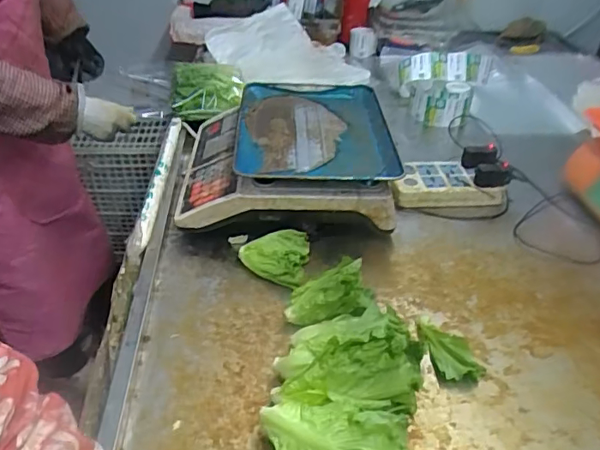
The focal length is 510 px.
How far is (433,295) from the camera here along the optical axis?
663 millimetres

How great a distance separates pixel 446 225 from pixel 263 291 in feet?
1.044

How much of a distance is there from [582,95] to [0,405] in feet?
4.395

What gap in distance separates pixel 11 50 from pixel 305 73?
2.292 feet

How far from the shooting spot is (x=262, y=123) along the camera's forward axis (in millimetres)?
841

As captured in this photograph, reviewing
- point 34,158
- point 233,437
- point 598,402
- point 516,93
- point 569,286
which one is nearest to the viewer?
point 233,437

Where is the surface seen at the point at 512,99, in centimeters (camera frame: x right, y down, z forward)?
(49.3, -29.3, 118.9)

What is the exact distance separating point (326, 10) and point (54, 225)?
92.9 cm

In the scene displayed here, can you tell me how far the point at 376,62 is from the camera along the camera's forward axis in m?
1.395

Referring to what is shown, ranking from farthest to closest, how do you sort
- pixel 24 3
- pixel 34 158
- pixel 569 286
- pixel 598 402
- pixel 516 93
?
pixel 516 93
pixel 34 158
pixel 24 3
pixel 569 286
pixel 598 402

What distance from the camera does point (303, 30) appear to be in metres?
1.374

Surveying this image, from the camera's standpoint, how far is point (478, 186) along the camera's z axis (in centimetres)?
83.0

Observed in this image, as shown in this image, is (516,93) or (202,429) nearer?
(202,429)

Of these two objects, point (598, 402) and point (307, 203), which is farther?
point (307, 203)

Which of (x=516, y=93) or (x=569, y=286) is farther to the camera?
(x=516, y=93)

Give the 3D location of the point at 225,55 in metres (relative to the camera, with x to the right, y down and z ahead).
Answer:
(-0.197, -0.446, 1.333)

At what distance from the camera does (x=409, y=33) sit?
4.521 feet

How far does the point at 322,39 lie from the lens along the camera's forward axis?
1.449 meters

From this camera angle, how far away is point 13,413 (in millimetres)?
304

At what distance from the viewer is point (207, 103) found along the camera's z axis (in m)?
0.995

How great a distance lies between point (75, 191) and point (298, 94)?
0.584m

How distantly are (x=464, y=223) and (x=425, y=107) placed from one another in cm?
34.5

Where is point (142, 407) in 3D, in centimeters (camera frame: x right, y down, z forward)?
(-16.1, 18.7, 51.3)
